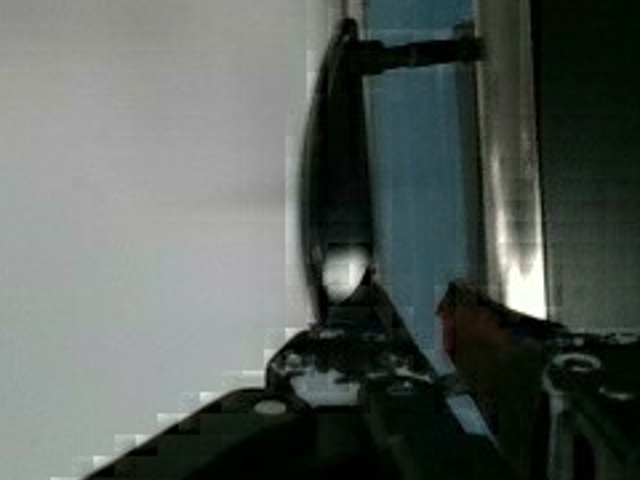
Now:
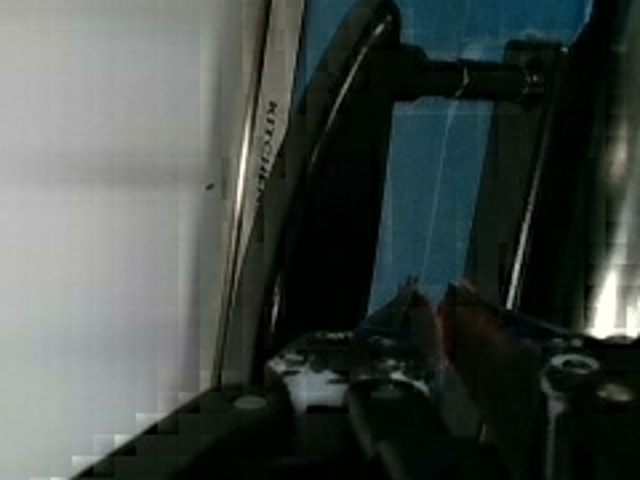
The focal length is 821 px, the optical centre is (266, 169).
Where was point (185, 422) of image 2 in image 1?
on the gripper
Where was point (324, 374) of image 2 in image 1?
on the gripper
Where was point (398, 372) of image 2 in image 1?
on the gripper
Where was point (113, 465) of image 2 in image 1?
on the gripper
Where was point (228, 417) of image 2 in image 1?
on the gripper
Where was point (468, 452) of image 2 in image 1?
on the gripper
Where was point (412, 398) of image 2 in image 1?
on the gripper
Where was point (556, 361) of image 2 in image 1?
on the gripper
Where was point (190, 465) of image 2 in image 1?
on the gripper
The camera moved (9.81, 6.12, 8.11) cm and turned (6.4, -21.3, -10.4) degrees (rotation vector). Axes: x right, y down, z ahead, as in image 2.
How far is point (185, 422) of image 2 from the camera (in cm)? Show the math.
In image 1: it moves with the camera, so can't triangulate
Depth by eye ≈ 10.4 cm
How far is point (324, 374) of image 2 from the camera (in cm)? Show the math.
In image 1: it moves with the camera, so can't triangulate
Depth by eye ≈ 12.4 cm
